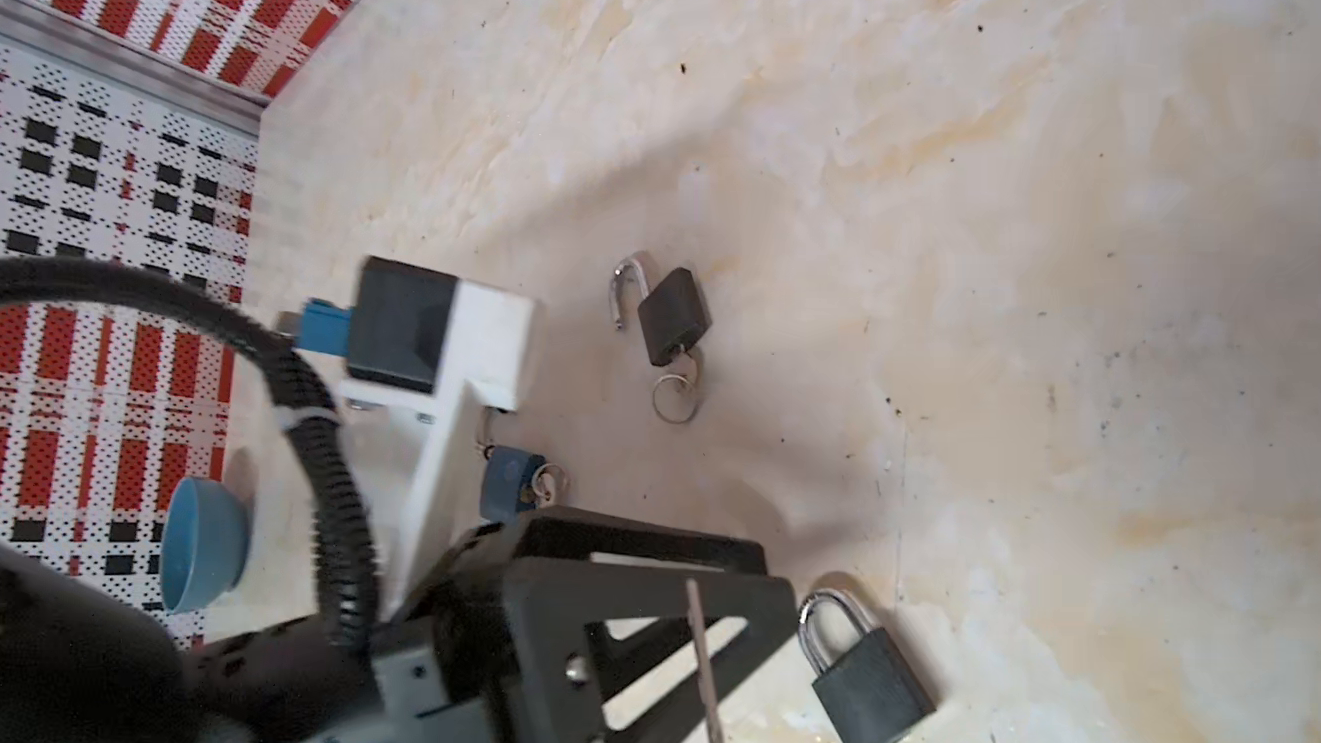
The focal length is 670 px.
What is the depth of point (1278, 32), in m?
0.173
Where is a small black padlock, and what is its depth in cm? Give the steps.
Location: (673, 311)
Opposite edges: (660, 281), (684, 352)
Span in the image = sqrt((684 - 660)^2 + (352 - 281)^2) = 75 px
Physical span ≈ 3.2 cm
Distance from the camera = focal length * physical span / span in the image = 670 * 3.2 / 75 = 28.6 cm
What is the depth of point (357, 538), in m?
0.164
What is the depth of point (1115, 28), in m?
0.198
